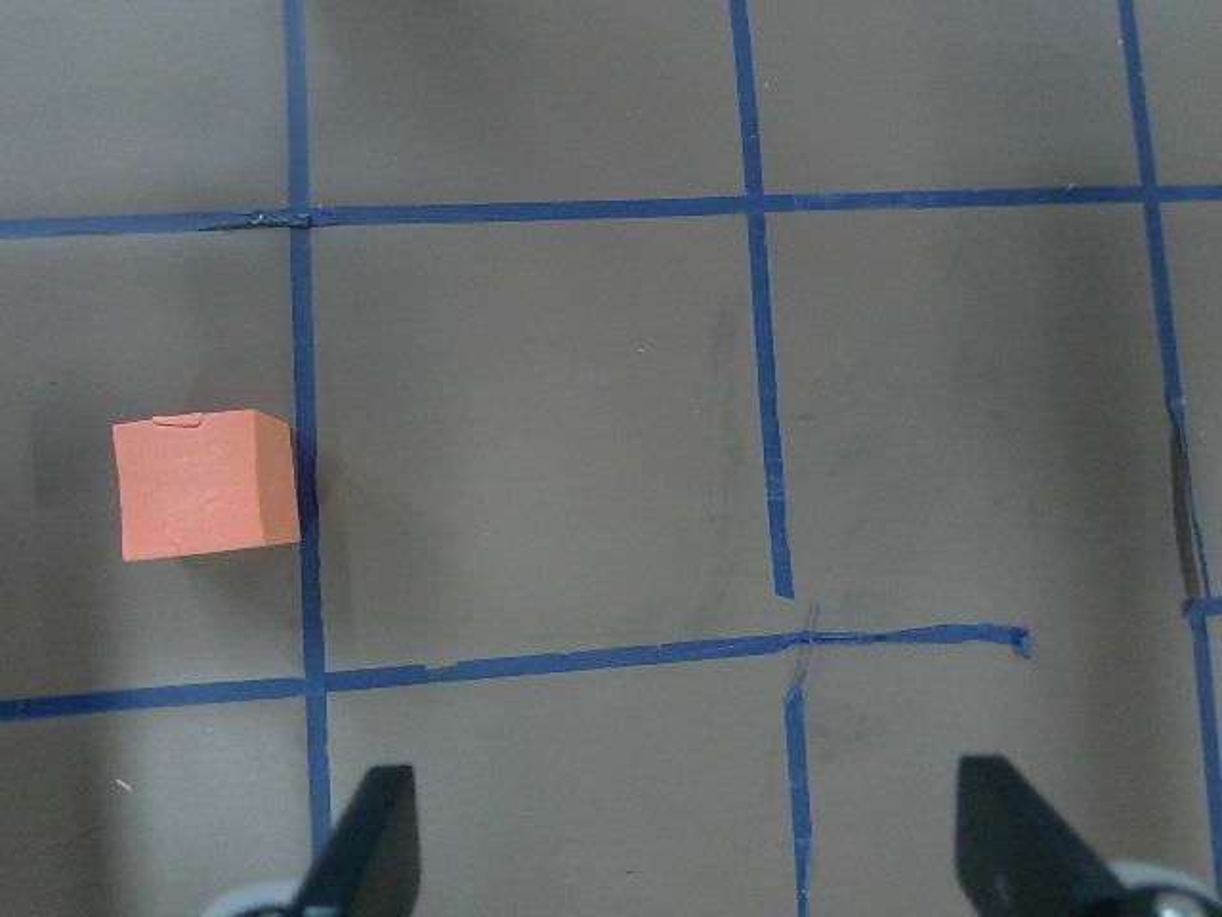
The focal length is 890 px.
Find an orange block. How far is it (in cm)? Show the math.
Location: (205, 478)
Opposite edges: (121, 491), (292, 475)
Span in pixels = √((292 − 121)² + (491 − 475)²) = 172 px
Physical span ≈ 7.4 cm
Distance = focal length × physical span / span in pixels = 890 × 7.4 / 172 = 38.3 cm
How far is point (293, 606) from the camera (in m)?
0.445
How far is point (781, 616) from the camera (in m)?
0.471
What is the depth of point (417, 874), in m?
0.147
